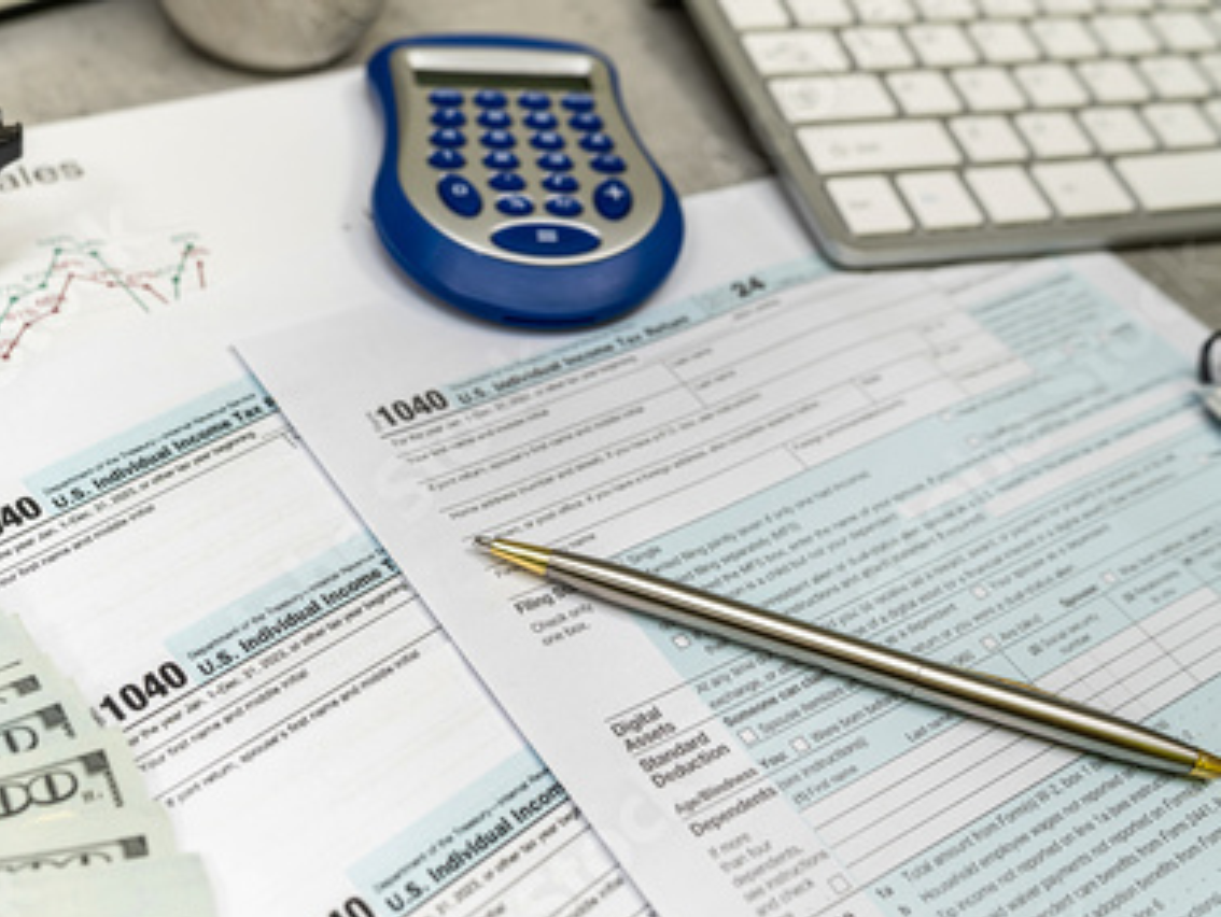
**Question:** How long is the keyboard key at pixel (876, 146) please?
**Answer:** 4 centimetres

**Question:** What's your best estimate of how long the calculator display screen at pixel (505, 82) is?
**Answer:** 4 centimetres

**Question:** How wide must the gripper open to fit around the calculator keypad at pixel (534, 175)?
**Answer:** 5 centimetres

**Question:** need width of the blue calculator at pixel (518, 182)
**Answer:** 7 centimetres

